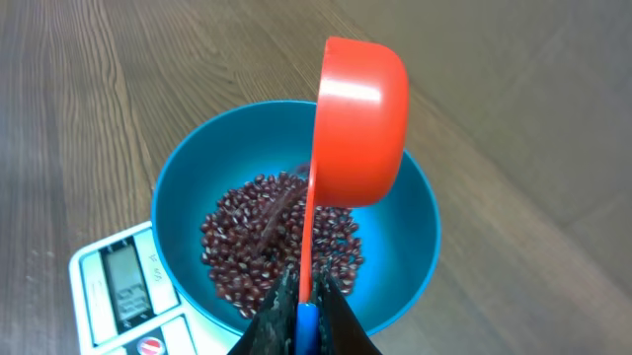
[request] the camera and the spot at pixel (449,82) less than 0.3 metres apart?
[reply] no
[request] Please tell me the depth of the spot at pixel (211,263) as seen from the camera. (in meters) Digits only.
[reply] 0.206
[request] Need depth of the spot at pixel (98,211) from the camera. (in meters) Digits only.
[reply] 0.271
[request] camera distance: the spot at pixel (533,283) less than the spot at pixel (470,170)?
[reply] yes
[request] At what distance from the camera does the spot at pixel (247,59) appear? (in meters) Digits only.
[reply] 0.442
